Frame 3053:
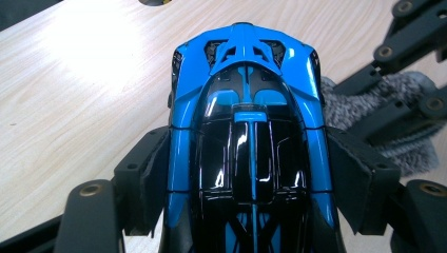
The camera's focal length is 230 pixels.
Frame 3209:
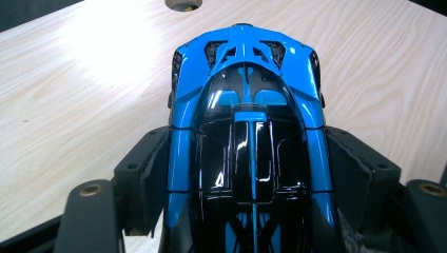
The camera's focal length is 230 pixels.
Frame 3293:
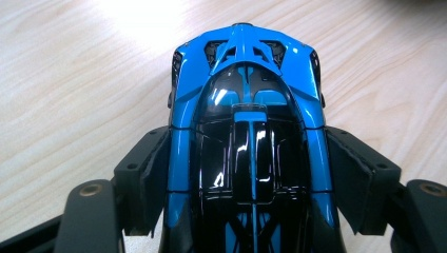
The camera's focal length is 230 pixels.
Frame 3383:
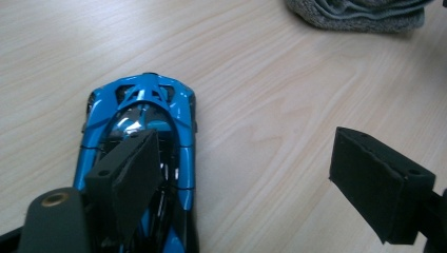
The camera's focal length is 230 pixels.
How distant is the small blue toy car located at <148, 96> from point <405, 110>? 21.8 centimetres.
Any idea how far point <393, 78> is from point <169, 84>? 21.3 centimetres.
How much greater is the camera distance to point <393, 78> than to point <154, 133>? 13.1 centimetres.
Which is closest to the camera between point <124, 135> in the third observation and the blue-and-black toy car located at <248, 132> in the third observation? The blue-and-black toy car located at <248, 132> in the third observation.
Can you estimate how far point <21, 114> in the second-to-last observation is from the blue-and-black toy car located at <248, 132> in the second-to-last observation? 16.3 centimetres.
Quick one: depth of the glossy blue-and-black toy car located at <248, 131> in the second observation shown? 7.9 centimetres.
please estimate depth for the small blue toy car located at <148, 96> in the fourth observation 14.8 centimetres.
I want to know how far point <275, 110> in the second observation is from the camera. 8.3 centimetres.
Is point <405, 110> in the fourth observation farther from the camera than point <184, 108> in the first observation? Yes.
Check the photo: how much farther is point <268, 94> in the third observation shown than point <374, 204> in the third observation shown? 2.2 centimetres.
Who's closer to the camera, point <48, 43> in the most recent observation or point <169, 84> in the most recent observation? Point <169, 84> in the most recent observation.
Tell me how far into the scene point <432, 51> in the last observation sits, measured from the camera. 25.0 centimetres.
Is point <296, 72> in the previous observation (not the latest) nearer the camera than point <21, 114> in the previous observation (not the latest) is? Yes.
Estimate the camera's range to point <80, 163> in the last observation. 11.5 centimetres.
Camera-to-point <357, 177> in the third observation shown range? 6.7 centimetres.
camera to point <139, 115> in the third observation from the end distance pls 20.4 centimetres.
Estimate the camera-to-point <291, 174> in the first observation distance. 7.8 centimetres.
